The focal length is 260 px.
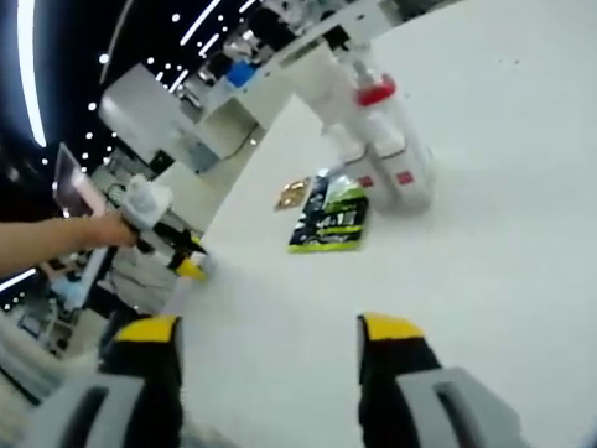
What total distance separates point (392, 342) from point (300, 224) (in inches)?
11.81

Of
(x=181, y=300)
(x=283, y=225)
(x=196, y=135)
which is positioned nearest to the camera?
(x=283, y=225)

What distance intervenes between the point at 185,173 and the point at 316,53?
2014 mm

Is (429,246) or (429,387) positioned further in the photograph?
(429,246)

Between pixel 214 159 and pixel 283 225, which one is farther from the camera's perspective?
pixel 214 159

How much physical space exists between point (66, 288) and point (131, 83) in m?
4.658

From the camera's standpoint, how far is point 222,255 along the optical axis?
476 mm

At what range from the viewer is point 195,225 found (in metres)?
2.009

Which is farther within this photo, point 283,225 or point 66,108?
point 66,108

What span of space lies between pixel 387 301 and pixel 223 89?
338.7 cm

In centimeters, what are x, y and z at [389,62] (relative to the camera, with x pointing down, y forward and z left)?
(-39.9, 53.5, -24.3)

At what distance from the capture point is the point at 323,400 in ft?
0.635

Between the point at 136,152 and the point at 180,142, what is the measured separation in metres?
1.084

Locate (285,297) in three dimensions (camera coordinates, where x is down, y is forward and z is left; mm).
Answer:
(90, 309, 15)

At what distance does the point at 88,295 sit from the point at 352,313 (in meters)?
0.534

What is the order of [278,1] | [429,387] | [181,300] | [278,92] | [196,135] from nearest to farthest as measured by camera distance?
[429,387], [181,300], [278,92], [196,135], [278,1]

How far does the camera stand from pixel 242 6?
13.269 feet

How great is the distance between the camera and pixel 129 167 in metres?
4.596

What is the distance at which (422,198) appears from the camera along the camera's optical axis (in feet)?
0.802

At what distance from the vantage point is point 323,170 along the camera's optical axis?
43.0 cm

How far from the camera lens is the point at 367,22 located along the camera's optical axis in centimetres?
158.0

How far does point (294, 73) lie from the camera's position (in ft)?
0.730

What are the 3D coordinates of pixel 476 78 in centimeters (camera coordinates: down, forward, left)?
(-22.3, 29.8, -29.9)
